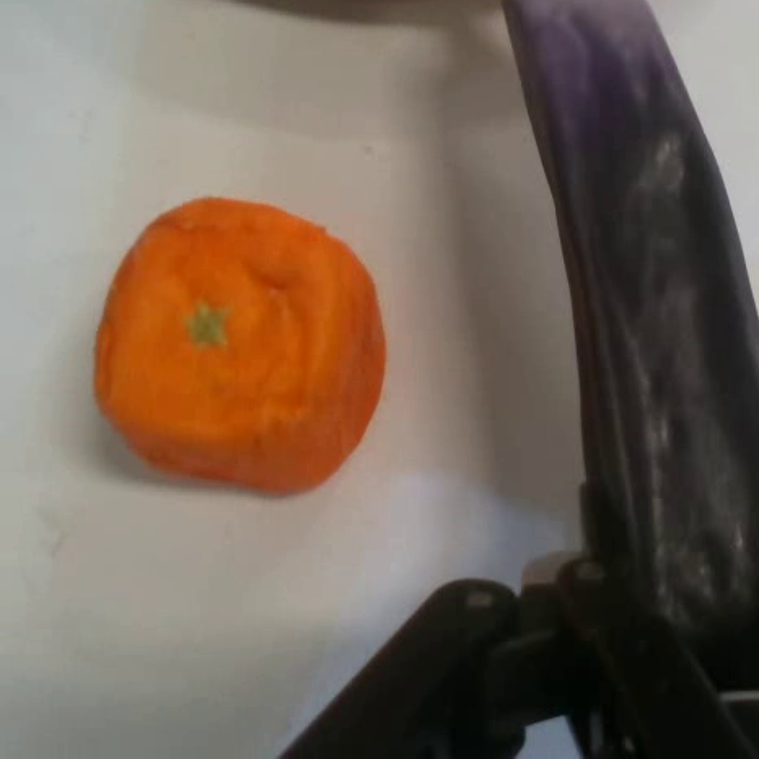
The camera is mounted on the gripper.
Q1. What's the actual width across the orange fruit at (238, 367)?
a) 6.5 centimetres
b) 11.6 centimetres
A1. a

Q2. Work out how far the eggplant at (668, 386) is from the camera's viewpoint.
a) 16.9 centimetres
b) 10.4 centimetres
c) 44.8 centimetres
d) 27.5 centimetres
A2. a

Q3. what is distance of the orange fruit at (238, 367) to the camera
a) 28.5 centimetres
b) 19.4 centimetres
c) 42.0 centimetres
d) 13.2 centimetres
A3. b

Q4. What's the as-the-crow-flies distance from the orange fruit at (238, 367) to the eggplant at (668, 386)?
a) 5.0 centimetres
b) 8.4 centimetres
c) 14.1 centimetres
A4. b

